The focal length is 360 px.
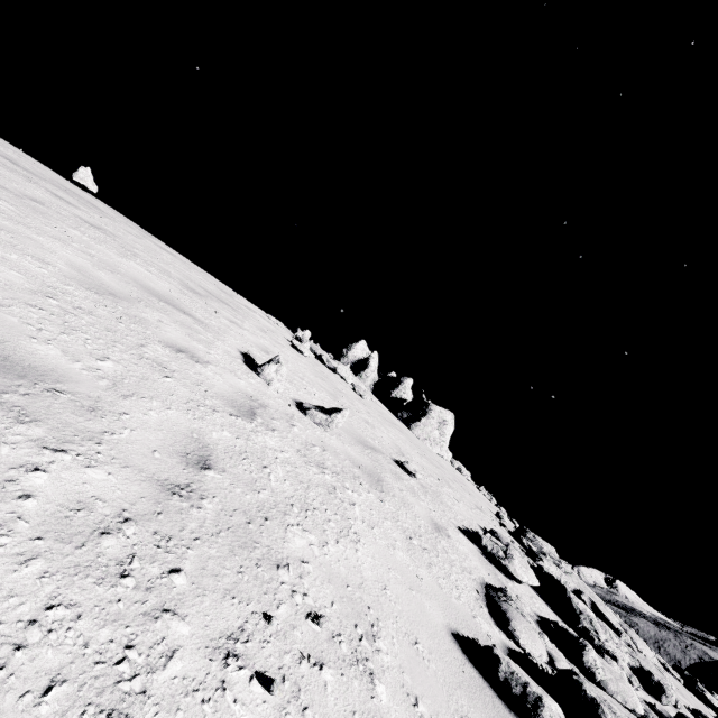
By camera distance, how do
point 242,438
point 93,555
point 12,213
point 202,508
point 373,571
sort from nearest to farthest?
point 93,555
point 202,508
point 373,571
point 242,438
point 12,213

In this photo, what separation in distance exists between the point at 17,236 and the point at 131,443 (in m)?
3.36

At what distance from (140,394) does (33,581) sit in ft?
5.54

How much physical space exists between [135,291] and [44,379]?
345cm

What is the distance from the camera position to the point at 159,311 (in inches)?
198

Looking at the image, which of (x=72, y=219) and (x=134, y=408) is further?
(x=72, y=219)

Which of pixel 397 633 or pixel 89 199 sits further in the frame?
pixel 89 199

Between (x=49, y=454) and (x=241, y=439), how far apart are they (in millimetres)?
1635

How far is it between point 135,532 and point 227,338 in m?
5.27

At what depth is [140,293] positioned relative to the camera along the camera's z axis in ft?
16.9

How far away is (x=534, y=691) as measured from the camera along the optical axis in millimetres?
2414

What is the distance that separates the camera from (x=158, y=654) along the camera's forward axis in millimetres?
1229

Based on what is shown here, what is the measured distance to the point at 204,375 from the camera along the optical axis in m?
4.01

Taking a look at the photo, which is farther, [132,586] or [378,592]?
[378,592]

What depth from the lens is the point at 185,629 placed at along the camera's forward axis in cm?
137

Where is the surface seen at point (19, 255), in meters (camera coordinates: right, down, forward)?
(-3.20, -0.98, 3.39)

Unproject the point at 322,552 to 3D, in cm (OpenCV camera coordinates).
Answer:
(-25, 134, 249)

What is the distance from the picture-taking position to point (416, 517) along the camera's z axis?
15.9 feet

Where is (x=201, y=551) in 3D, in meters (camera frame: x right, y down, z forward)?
(-0.77, 0.94, 1.76)

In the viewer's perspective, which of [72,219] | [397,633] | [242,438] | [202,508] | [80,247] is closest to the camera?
[202,508]

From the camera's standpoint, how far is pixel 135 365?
3041 mm

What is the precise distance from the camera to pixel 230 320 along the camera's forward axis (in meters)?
8.44

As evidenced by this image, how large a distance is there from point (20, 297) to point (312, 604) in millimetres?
3014
